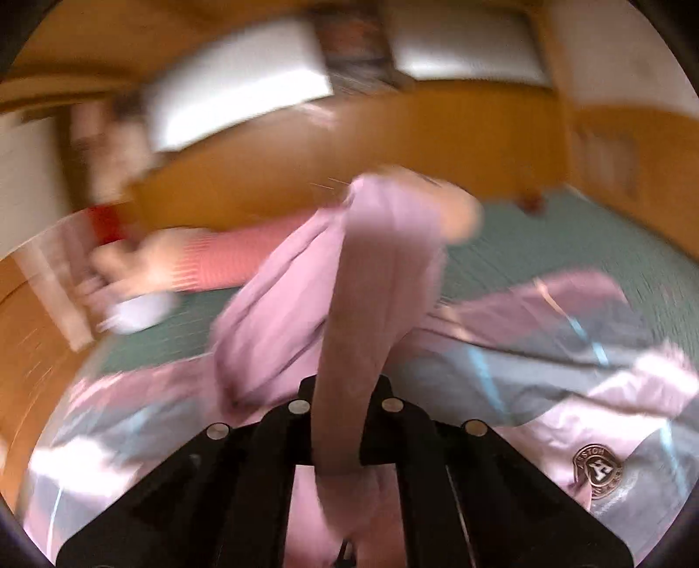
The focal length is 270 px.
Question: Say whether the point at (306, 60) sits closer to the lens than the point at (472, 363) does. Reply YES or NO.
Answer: NO

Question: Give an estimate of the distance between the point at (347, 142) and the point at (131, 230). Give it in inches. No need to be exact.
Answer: 39 in

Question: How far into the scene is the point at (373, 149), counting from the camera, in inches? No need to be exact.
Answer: 37 in

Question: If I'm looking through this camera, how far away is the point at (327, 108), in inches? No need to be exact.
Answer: 34 in

